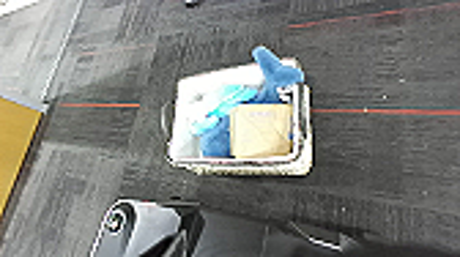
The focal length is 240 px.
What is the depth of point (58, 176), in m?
1.178
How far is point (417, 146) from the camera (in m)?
0.605
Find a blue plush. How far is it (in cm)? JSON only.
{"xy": [280, 75], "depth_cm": 61.6}
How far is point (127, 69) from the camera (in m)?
1.209
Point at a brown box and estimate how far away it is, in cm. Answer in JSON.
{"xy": [261, 121], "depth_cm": 62.0}
